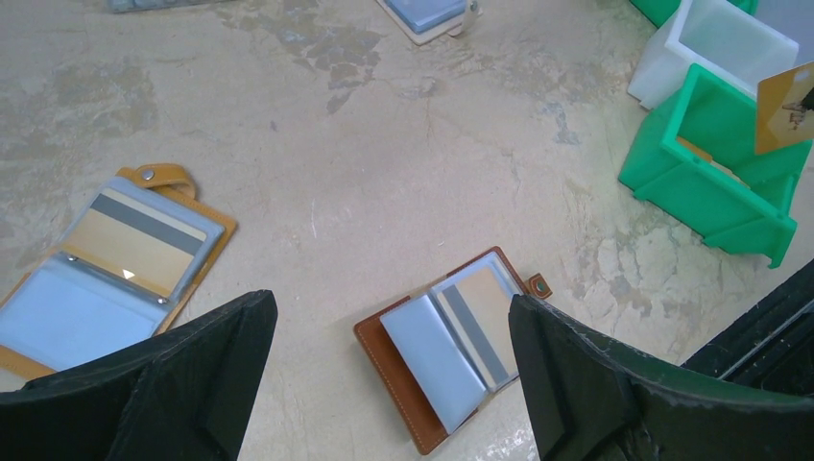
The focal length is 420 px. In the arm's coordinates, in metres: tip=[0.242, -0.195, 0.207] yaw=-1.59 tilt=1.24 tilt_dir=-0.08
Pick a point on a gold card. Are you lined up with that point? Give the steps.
Gold card: at (787, 88)
Spot straight below the gripper: (356, 358)
Error right in the image ≈ 0.318 m
Error up in the image ≈ 0.197 m
Image right, in the arm's axes = (cos(yaw), sin(yaw)) = (cos(-1.59), sin(-1.59)) = (-0.019, -1.000)
Image up, in the arm's axes = (-sin(yaw), cos(yaw)) = (1.000, -0.019)
Move = error right · image right + error up · image up = 0.318 · (-0.019, -1.000) + 0.197 · (1.000, -0.019) = (0.191, -0.322) m
Target = tip + move = (0.242, -0.195) + (0.191, -0.322) = (0.433, -0.517) m
Distance to move = √(0.191² + (-0.322)²) = 0.374 m
Lined up (within 0.02 m)? 0.374 ≥ 0.02, so no
